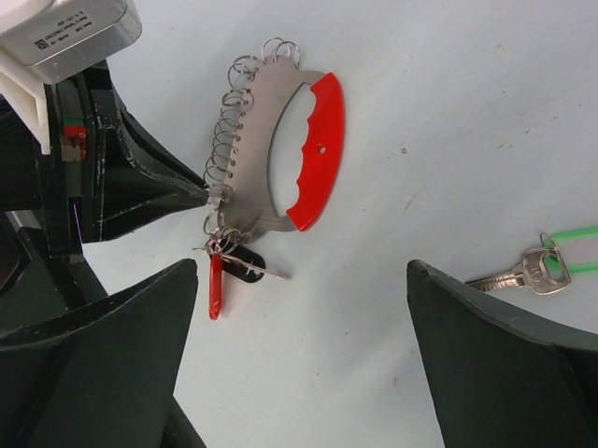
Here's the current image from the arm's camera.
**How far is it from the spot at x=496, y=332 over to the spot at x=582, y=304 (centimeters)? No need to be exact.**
15

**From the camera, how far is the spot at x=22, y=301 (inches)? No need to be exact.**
14

